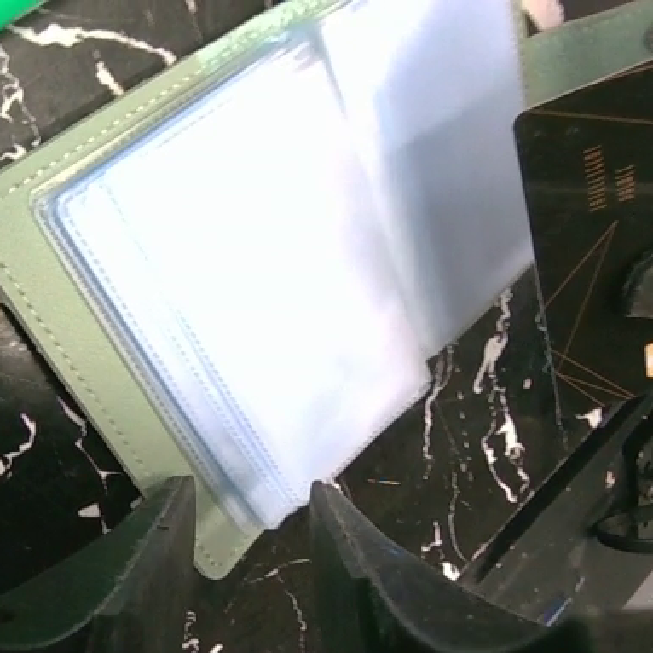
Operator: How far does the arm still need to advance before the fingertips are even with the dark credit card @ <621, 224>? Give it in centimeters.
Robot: 5.0
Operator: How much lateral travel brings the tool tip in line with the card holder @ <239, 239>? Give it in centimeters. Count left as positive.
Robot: 0.2
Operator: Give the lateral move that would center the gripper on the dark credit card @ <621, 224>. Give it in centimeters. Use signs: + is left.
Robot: -8.5
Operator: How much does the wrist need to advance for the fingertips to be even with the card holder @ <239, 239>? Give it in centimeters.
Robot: 3.8
